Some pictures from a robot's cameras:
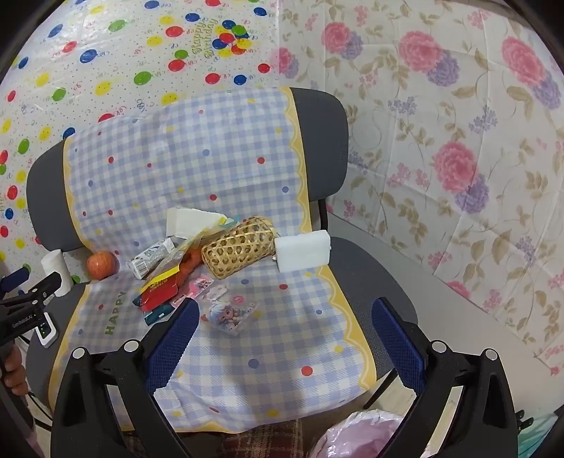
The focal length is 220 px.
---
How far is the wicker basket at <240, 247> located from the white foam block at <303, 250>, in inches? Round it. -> Approx. 5 in.
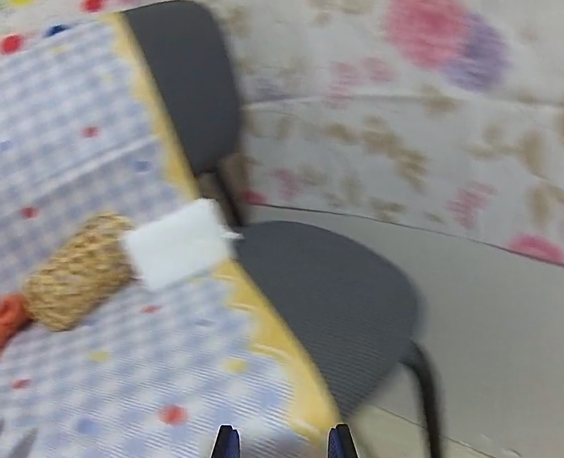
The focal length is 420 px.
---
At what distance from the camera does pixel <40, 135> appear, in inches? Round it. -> Approx. 19 in.
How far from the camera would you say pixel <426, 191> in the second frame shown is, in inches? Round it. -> Approx. 21 in.
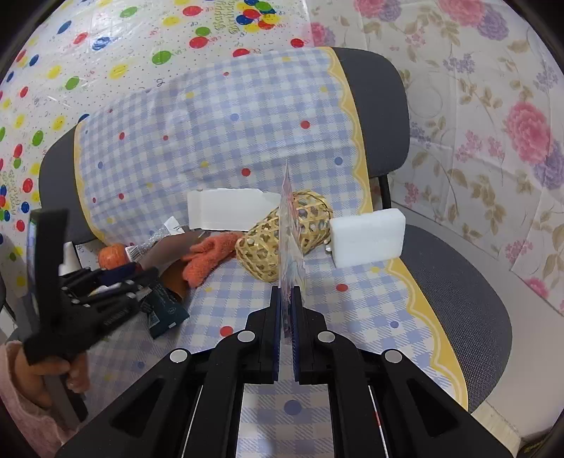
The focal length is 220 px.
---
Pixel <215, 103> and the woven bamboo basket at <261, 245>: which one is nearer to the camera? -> The woven bamboo basket at <261, 245>.
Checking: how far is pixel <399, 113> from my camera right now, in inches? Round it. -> Approx. 12 in.
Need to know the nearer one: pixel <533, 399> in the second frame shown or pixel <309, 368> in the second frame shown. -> Pixel <309, 368> in the second frame shown.
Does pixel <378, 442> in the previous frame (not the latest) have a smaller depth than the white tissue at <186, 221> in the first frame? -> No.
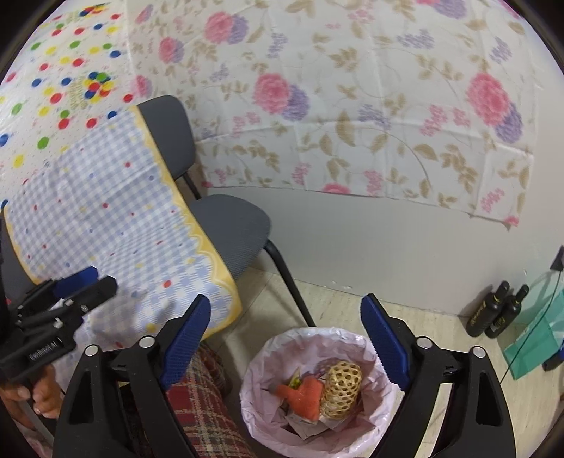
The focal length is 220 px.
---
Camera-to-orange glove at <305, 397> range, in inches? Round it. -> Approx. 15 in.
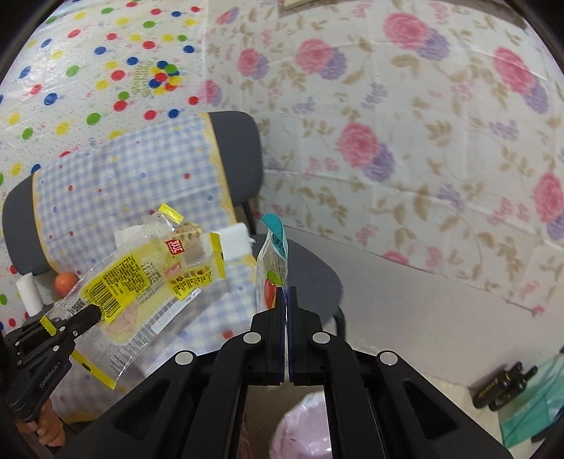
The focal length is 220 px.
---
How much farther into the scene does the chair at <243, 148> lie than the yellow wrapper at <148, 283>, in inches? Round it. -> Approx. 14 in.
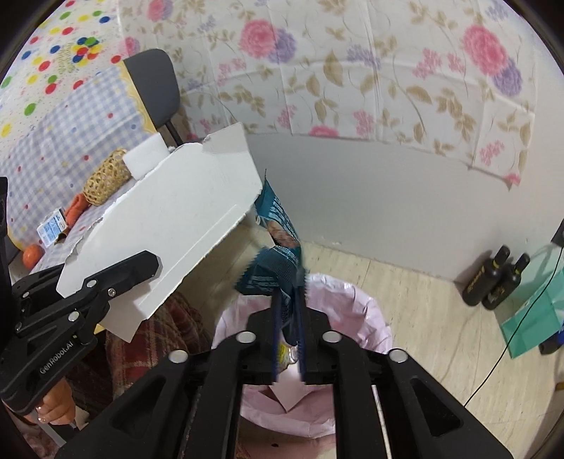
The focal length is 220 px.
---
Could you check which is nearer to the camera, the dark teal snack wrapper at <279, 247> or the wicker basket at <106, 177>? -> The dark teal snack wrapper.
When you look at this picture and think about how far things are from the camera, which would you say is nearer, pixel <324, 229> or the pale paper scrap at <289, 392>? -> The pale paper scrap at <289, 392>.
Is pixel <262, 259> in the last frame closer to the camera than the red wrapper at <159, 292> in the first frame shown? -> Yes.
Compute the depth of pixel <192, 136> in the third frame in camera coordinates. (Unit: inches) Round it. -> Approx. 13 in.
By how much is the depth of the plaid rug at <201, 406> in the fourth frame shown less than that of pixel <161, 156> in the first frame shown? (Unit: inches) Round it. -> 6 in.
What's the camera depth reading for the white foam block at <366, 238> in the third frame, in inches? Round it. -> Approx. 11 in.
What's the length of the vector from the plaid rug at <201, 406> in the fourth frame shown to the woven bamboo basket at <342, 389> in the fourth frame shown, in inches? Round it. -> Approx. 10 in.
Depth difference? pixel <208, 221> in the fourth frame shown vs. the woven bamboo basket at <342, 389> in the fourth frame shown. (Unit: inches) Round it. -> Approx. 4 in.
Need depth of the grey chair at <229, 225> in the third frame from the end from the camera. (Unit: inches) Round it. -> Approx. 16 in.
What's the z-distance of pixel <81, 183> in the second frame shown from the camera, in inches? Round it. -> Approx. 20 in.
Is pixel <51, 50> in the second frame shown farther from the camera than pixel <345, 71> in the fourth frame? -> Yes.
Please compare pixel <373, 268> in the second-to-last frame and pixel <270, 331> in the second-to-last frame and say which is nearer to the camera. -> Pixel <270, 331> in the second-to-last frame.
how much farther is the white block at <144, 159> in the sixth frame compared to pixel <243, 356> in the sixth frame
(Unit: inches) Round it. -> Approx. 12 in.
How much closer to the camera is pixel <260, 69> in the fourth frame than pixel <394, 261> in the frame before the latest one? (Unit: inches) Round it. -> 4 in.
